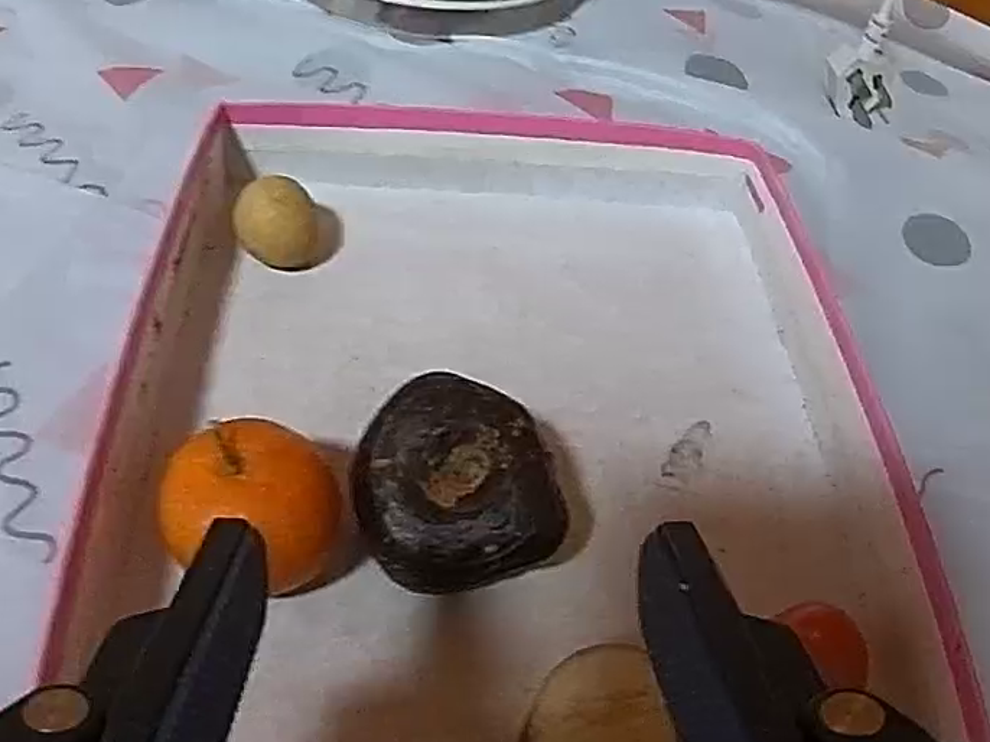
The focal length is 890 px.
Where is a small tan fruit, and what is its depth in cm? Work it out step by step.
Position in the image: (276, 218)
Edge pixels: (277, 176), (277, 267)
Size in pixels = 267 − 176 = 91 px
Real size ≈ 2.7 cm
Depth = focal length × real size ÷ size in pixels = 890 × 2.7 ÷ 91 = 26.4 cm
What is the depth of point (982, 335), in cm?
27.9
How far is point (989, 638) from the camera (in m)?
0.194
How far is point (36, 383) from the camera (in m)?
0.223
